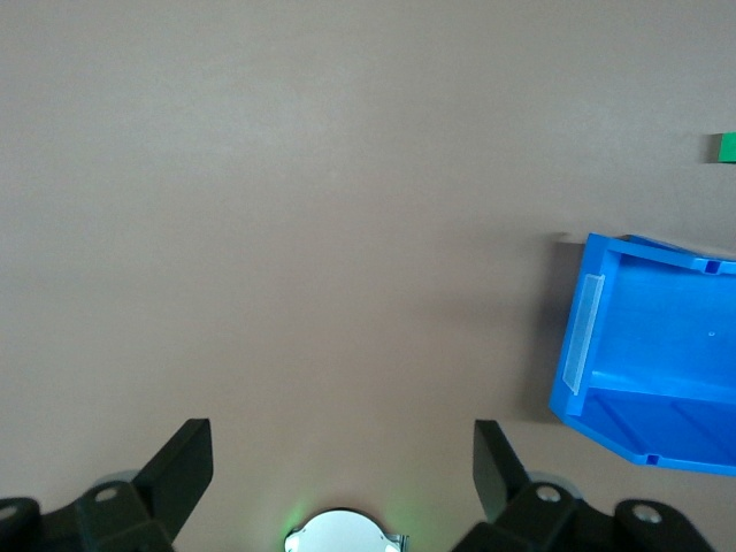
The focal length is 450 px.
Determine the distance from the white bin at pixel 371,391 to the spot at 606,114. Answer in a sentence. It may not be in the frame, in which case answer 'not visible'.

not visible

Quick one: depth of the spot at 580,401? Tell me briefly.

Looks like 53.5 cm.

